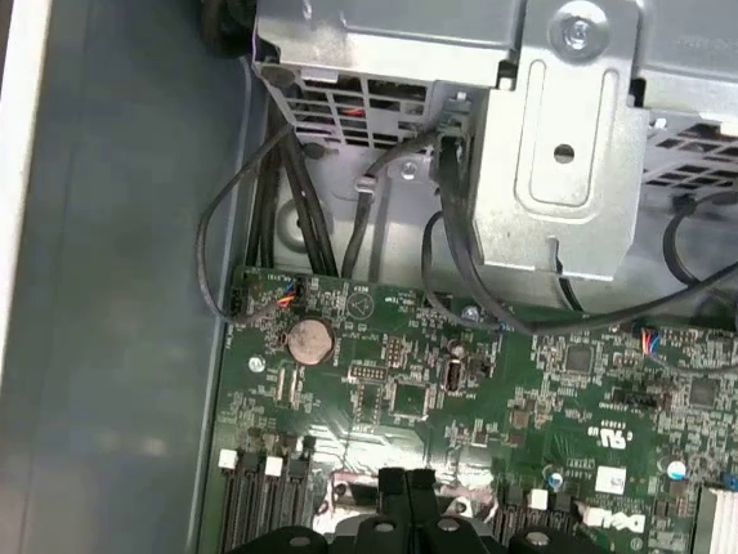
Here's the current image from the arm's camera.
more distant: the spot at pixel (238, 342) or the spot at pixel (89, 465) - the spot at pixel (238, 342)
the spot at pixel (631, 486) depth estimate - 22.8 centimetres
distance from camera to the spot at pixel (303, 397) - 23.5 centimetres
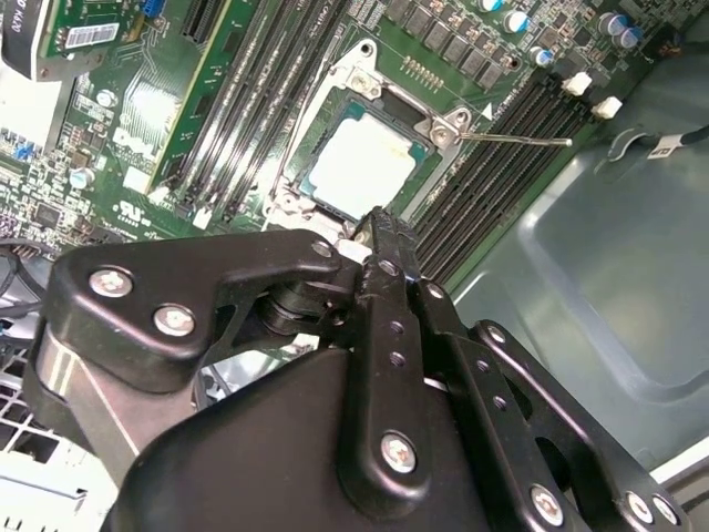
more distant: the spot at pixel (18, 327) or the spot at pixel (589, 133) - the spot at pixel (18, 327)
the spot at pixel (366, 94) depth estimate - 20.5 centimetres
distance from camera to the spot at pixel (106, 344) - 6.4 centimetres
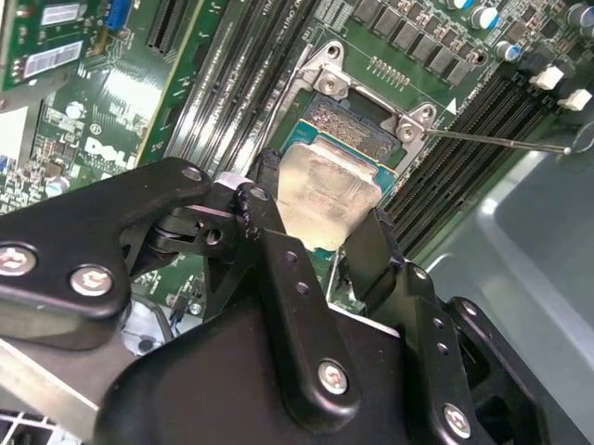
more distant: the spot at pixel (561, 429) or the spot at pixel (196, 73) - the spot at pixel (196, 73)
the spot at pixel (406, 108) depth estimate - 18.0 centimetres
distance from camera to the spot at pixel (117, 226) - 7.4 centimetres
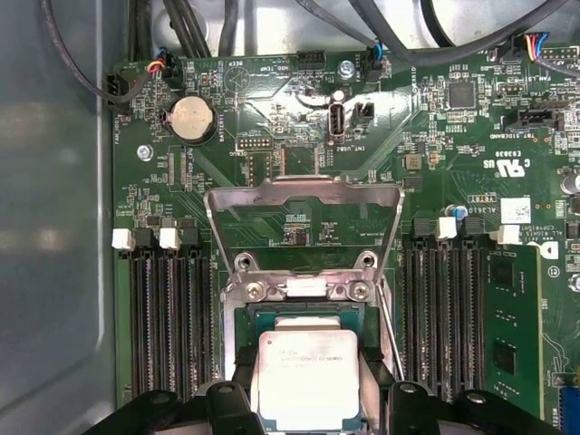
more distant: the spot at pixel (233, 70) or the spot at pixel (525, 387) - the spot at pixel (233, 70)
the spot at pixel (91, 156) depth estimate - 15.8 centimetres
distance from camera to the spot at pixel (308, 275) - 15.9 centimetres
